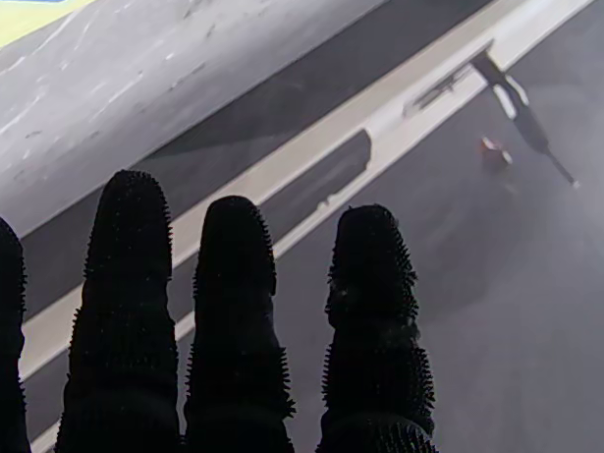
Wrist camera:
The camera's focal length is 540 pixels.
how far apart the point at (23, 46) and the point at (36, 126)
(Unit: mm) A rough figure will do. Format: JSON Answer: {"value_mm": 89}
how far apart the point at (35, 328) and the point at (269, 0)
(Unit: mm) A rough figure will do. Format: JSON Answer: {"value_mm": 342}
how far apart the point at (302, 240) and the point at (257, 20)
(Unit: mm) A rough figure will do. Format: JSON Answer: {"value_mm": 269}
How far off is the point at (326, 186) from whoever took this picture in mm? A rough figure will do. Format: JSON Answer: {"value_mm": 649}
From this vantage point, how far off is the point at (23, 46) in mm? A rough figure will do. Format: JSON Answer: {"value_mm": 207}
